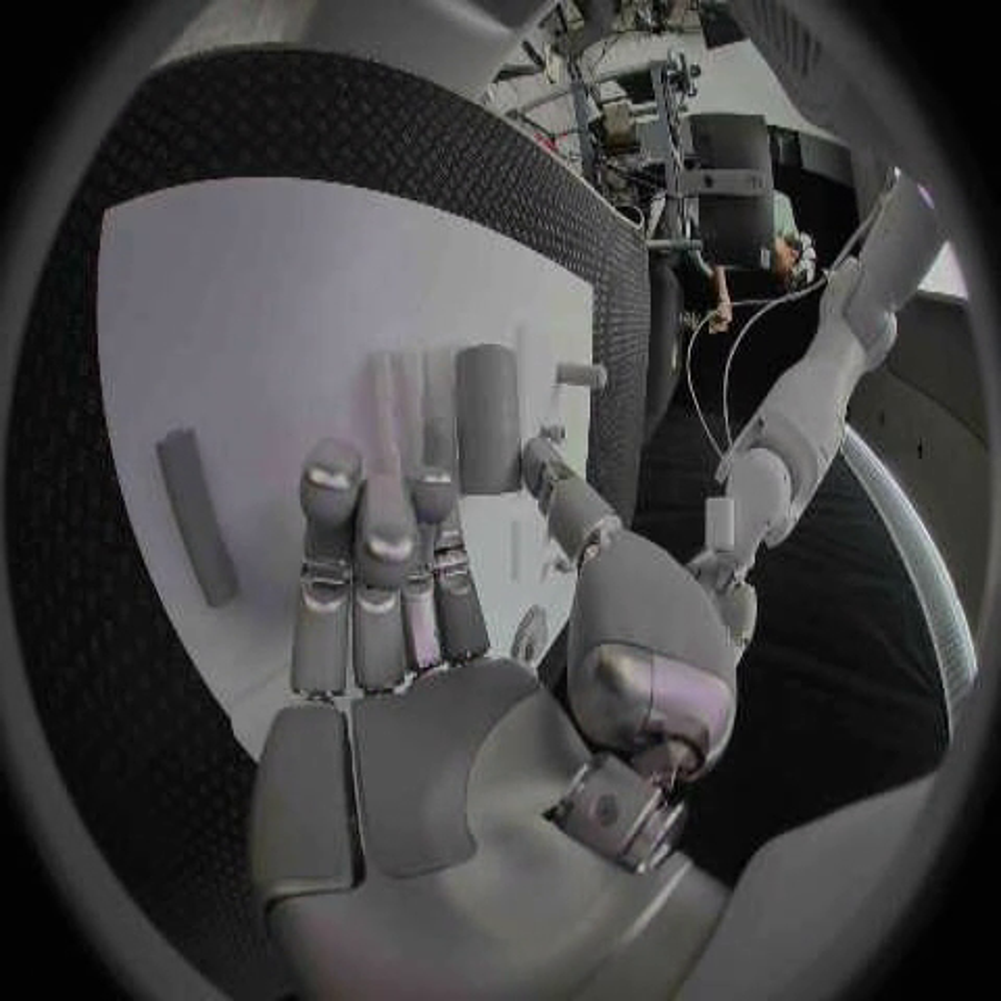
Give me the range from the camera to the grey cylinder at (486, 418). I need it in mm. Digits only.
138
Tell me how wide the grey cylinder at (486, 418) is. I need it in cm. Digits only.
3.2
